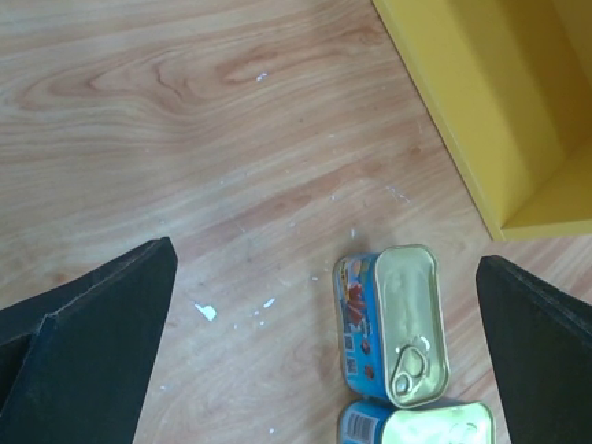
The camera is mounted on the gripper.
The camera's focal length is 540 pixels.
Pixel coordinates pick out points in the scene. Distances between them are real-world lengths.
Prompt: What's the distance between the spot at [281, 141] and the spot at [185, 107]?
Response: Close to 6.9 centimetres.

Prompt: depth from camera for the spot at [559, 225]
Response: Roughly 40.3 centimetres from the viewpoint.

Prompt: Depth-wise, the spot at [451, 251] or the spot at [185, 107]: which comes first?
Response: The spot at [185, 107] is closer.

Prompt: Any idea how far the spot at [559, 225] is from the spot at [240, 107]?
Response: They're about 25.8 centimetres apart.

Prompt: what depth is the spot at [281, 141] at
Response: Maybe 36.7 centimetres.

